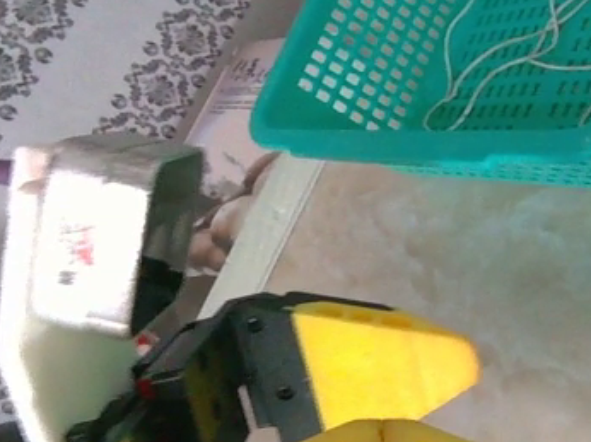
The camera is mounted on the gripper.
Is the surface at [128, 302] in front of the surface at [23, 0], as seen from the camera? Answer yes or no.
yes
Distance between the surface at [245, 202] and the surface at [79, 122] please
Straight line: 22.1 centimetres.
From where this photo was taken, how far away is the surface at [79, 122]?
About 64.0 centimetres.
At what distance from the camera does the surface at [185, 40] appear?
It's 67.6 centimetres away.
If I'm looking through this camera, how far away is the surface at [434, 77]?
Its depth is about 45.8 centimetres.
